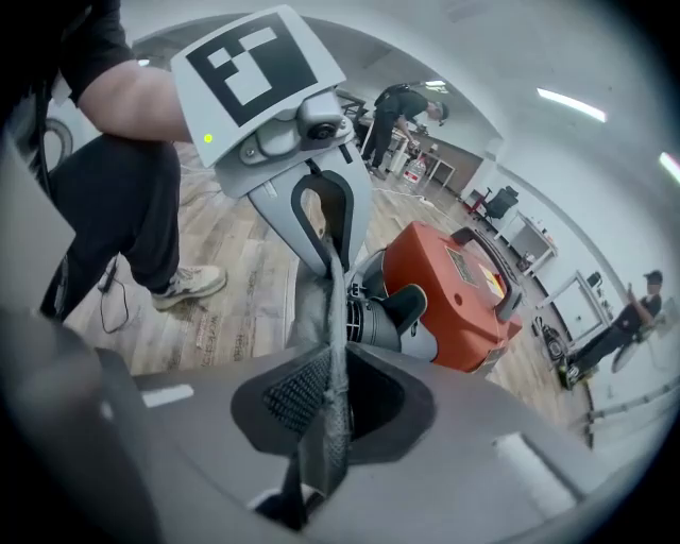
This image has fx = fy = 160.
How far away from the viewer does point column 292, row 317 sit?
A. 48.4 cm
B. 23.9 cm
A.
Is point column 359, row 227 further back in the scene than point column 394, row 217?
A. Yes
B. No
B.
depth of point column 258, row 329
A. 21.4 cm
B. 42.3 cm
B.
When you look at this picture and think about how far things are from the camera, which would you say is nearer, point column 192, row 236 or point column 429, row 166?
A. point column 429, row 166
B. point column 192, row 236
B.
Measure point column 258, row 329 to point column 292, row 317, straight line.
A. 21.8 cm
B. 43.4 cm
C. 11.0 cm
C.
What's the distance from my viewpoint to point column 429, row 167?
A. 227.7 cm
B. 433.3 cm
B.
